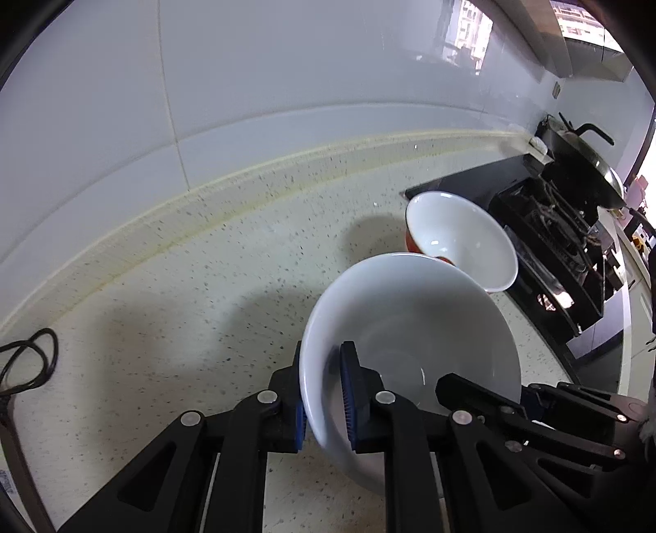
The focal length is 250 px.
Question: Say whether the speckled countertop seen at (184, 287) is located less than 40 cm from the camera that shot this. Write 1 for yes and 0 for no.
Answer: 1

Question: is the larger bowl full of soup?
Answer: No, it's empty

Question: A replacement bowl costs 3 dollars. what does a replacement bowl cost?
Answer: A replacement bowl costs 3 dollars.

Question: camera to pixel (377, 280) distance pls
Answer: 12.9 cm.

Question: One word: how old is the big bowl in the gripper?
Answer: Unknown

Question: What depth would a depth sensor at the camera report for pixel (297, 402)?
Answer: 7.9 cm.

Question: Report the depth value at the white tiled wall seen at (246, 82).
Answer: 16.1 cm.

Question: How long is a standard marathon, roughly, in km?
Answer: About 42 km

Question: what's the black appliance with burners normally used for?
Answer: Cooking food

